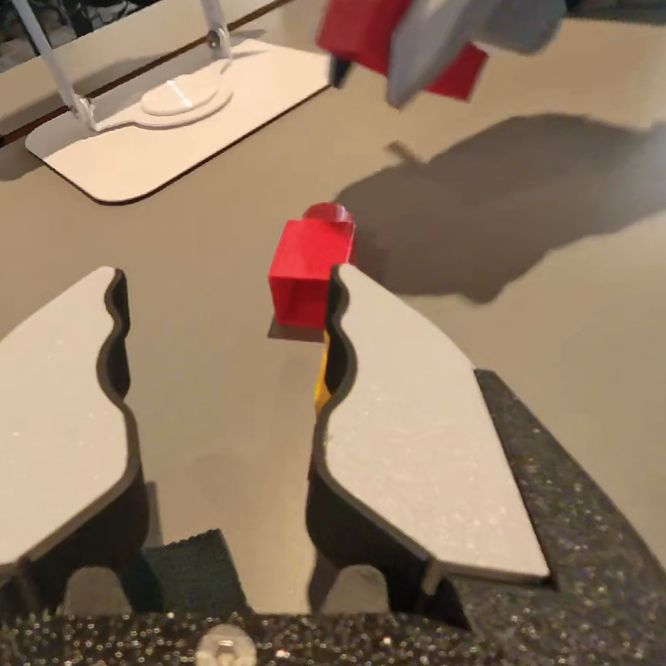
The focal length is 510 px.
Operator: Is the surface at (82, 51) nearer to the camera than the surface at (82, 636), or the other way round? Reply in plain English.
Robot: The surface at (82, 636) is the nearer one.
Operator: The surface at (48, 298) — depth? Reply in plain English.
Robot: The camera is 9.9 inches from the surface at (48, 298).
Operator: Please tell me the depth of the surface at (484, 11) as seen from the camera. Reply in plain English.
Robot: About 7.0 inches from the camera.
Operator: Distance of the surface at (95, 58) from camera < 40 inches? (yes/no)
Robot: Yes.
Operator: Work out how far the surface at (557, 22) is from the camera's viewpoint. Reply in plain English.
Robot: I'd estimate 8.1 inches.
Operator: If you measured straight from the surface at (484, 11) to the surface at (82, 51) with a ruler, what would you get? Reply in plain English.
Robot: It's about 19.2 inches.
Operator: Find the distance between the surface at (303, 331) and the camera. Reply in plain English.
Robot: Roughly 9.0 inches from the viewpoint.
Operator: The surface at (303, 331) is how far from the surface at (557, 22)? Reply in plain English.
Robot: Around 6.0 inches, point to point.
